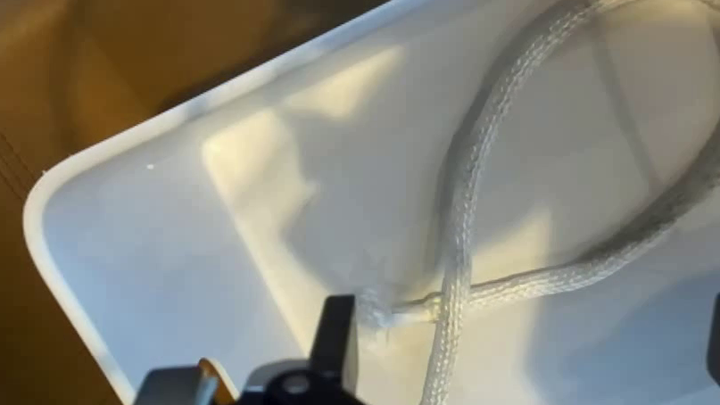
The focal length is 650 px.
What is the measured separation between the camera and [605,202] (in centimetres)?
36.2

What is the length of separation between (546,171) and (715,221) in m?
0.106

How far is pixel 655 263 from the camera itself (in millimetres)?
371

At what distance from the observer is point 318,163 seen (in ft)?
1.182

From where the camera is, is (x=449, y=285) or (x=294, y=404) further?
(x=449, y=285)

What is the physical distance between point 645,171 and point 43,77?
0.313 meters

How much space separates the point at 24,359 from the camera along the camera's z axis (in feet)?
1.076

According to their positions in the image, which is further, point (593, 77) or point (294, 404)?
point (593, 77)

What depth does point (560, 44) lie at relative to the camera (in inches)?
13.39

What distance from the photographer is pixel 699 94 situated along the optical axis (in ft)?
1.132

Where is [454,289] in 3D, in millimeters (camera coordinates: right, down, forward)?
(55, 51, 376)

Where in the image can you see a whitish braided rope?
(460, 222)

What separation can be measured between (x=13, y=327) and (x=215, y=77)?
15.5 cm

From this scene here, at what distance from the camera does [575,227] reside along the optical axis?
14.44 inches

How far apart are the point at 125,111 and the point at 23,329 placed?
0.386ft

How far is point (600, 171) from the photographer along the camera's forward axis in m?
0.358

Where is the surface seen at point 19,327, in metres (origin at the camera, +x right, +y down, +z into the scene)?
(-0.164, 0.061, 0.330)
